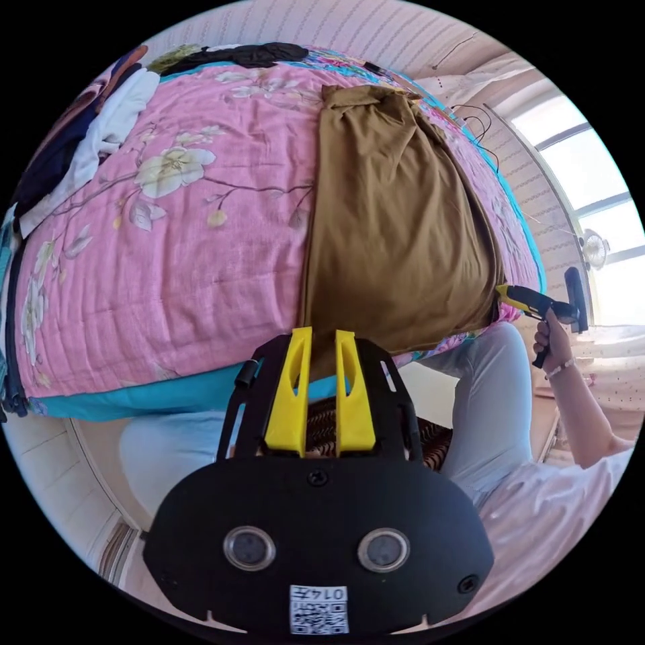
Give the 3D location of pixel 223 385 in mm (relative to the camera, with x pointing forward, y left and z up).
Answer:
(155, 92, -52)

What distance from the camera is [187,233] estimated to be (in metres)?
0.13

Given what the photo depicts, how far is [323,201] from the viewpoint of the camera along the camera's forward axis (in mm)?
165

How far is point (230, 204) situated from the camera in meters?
0.14

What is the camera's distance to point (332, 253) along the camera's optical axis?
0.544 feet

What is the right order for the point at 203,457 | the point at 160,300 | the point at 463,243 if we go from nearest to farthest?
the point at 160,300
the point at 203,457
the point at 463,243

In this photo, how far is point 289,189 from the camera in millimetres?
159

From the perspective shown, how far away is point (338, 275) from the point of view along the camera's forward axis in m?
0.17

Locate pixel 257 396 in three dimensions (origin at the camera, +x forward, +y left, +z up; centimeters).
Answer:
(7.5, 2.8, -2.9)

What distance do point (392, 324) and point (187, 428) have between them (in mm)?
251

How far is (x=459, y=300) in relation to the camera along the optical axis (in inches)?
9.22

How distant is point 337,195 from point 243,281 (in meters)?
0.13

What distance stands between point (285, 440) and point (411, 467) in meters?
0.04

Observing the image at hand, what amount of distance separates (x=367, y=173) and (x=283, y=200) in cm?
11.0

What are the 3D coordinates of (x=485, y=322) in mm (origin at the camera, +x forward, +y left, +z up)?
(297, -323, 13)

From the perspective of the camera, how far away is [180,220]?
0.12 metres

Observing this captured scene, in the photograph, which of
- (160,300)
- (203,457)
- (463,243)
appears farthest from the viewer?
(463,243)

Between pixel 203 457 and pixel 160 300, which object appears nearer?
pixel 160 300

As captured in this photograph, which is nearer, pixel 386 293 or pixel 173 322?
pixel 173 322

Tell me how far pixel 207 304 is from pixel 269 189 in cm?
12.6

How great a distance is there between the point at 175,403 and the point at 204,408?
3.1 centimetres

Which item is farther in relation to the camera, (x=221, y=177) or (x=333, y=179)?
(x=333, y=179)

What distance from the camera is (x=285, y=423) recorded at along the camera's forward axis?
66 mm
